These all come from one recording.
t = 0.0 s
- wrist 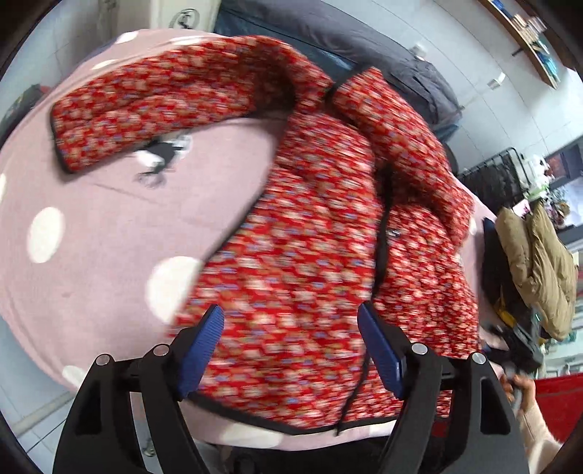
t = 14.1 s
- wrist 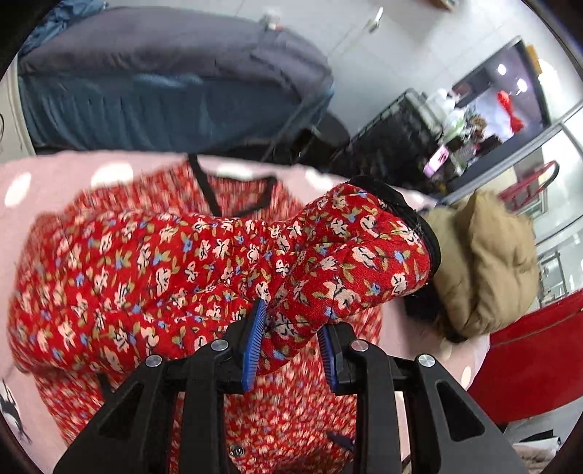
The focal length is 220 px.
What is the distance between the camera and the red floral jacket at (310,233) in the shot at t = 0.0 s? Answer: 22.1 centimetres
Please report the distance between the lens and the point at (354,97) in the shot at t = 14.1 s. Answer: 111.2 centimetres
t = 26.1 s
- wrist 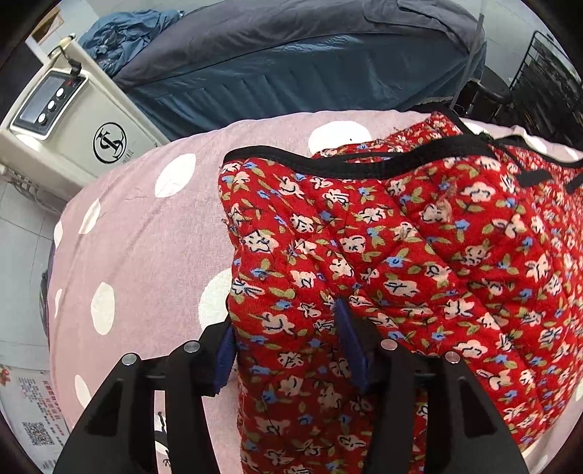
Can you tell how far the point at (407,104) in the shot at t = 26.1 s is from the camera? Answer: 62.0 centimetres
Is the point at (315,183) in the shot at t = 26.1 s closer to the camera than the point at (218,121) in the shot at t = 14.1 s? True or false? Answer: true
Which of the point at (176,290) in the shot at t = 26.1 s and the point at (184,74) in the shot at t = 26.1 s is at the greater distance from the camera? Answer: the point at (184,74) in the shot at t = 26.1 s
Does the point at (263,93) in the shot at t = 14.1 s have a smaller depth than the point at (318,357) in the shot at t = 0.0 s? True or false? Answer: false
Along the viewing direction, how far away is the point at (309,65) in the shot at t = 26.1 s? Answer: 57.1 centimetres
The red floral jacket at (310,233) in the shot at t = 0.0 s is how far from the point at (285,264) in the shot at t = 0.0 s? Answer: 3.9 centimetres
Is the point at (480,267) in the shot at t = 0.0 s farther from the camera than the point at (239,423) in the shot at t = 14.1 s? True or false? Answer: true
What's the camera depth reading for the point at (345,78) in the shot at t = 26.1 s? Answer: 58.8 centimetres
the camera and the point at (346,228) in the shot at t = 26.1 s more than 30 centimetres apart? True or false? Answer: false
